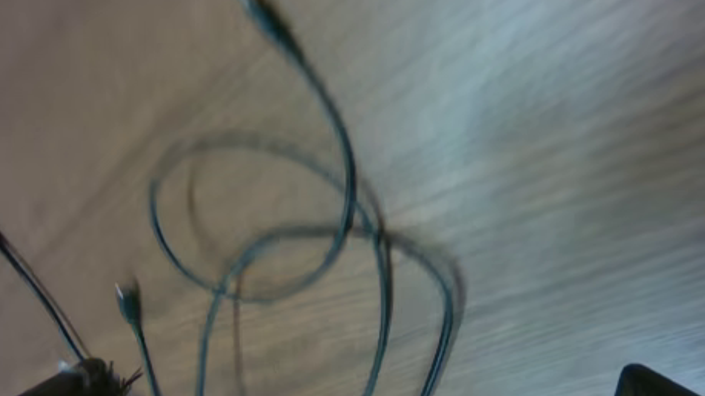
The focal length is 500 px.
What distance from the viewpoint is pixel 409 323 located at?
11.53 inches

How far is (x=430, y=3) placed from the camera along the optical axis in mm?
244

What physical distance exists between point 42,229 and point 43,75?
0.125 m

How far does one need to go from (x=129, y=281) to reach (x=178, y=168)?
111mm

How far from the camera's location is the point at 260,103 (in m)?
0.298

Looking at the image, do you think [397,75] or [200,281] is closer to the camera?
[397,75]

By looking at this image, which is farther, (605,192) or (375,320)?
(375,320)

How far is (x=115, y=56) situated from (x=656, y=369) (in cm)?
36.8

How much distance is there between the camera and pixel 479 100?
0.804 ft

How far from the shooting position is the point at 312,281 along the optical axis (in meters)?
0.314

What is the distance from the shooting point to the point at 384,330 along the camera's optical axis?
300mm

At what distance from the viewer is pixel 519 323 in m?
0.265

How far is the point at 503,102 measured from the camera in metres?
0.241

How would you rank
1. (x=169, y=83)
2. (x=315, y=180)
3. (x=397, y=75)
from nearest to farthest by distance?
(x=397, y=75) < (x=315, y=180) < (x=169, y=83)

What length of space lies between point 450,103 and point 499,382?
6.26 inches

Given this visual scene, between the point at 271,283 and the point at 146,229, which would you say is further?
the point at 146,229

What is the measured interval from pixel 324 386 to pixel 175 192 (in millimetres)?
164

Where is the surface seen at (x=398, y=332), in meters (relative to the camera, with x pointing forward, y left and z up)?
(0.298, -0.028, -0.081)

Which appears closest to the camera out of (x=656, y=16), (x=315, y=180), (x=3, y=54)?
(x=656, y=16)

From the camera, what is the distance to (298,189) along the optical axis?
301 mm

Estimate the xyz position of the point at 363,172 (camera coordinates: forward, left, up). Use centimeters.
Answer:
(28.1, -0.6, 1.4)

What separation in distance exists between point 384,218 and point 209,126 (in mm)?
126

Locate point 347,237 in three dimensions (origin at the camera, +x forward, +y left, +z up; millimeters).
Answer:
(295, 2, -23)
